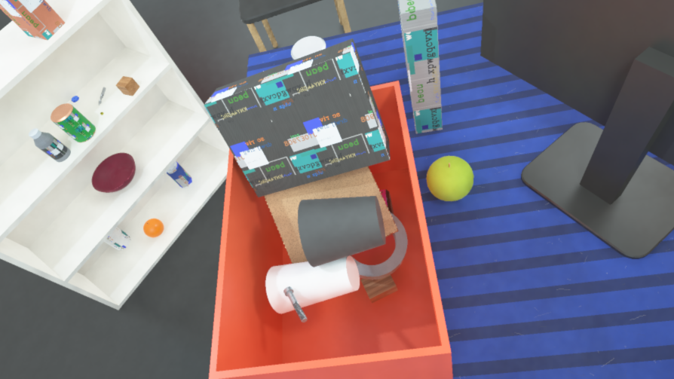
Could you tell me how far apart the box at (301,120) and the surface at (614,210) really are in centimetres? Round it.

About 50 centimeters.

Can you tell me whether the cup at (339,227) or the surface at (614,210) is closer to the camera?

The cup at (339,227) is nearer.

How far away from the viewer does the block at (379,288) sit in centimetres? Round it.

Roughly 69 centimeters from the viewpoint.

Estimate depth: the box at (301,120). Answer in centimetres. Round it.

57 centimeters or so.

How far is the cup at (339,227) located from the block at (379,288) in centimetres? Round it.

Approximately 20 centimeters.

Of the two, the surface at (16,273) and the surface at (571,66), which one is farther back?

That would be the surface at (16,273).

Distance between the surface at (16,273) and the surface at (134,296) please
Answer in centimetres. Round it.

That's roughly 65 centimeters.

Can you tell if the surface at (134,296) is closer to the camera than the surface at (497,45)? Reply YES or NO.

NO

